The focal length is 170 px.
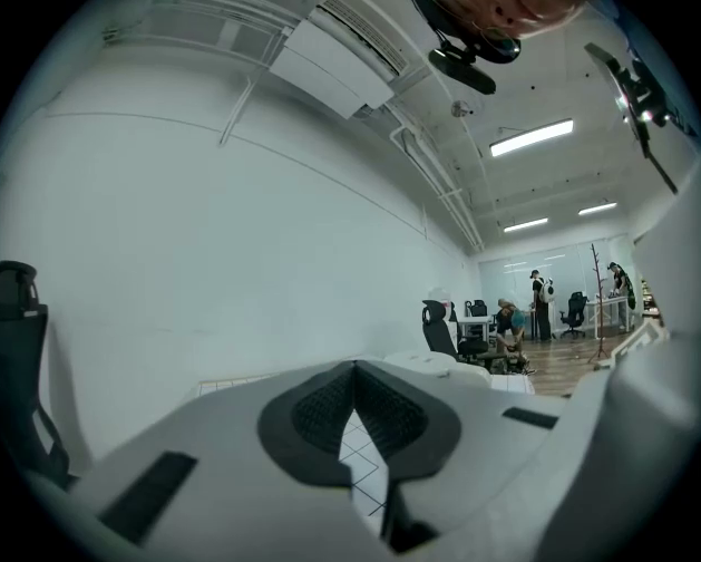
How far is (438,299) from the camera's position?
78.07 inches

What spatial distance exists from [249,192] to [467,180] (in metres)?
3.828

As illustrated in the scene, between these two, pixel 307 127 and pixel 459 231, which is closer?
pixel 307 127

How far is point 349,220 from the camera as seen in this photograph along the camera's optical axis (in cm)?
125.4

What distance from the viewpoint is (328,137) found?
1.212 metres

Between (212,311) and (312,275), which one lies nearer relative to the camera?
(212,311)

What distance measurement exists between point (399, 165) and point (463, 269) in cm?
295.9

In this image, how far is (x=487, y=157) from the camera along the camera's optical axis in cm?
196.6

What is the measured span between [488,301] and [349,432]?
17.887 ft

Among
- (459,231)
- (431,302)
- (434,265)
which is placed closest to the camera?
(431,302)

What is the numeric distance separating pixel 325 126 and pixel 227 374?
77.47 inches

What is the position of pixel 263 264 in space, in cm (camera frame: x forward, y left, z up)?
(79.5, 44.0, 8.2)

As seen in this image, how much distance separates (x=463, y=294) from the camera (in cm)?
341.9

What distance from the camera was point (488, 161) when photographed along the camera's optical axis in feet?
6.675

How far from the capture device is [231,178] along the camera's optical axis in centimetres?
69.8

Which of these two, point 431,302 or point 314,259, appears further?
point 431,302

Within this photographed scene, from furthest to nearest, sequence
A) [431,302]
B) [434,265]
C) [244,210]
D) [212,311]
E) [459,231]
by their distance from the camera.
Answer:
1. [459,231]
2. [434,265]
3. [431,302]
4. [244,210]
5. [212,311]

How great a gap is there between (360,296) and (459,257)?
352.1cm

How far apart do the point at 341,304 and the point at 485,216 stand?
4547 mm

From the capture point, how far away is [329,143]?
1.216 meters

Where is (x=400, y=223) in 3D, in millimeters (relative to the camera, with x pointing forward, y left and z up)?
(1807, -567, 651)

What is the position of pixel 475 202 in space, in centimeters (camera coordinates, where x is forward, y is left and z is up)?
(331.2, -302.3, 190.5)

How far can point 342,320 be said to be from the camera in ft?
3.603
